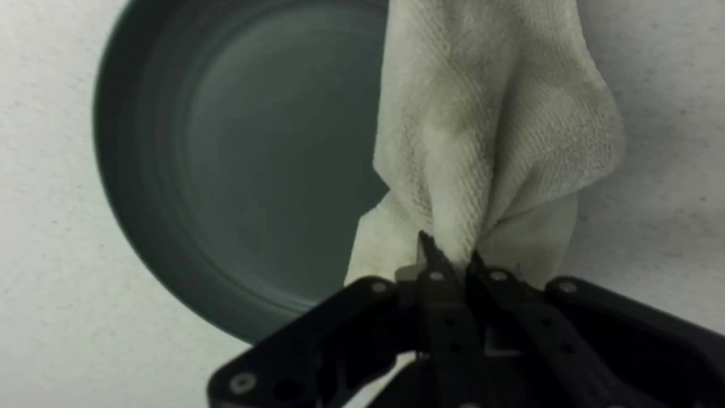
> Estimate depth: the dark green round plate at pixel x=267, y=152.
around 0.250 metres
> Okay, pixel x=176, y=201 versus the cream cloth at pixel x=447, y=119: which one's closer to the camera?
the cream cloth at pixel x=447, y=119
> distance from pixel x=176, y=201 to the cream cloth at pixel x=447, y=119?
around 0.179 metres
> Pixel x=90, y=157 nearer to the lens than pixel x=398, y=198?
no
> Quick sanity check: pixel x=593, y=194 more than 0.1 metres out from the camera?
yes
> What distance is pixel x=570, y=18 from the camera at?
around 0.160 metres
> Could you tell me how far apart pixel x=90, y=157 and the dark green round plate at pixel x=267, y=152 really are?
around 0.122 metres
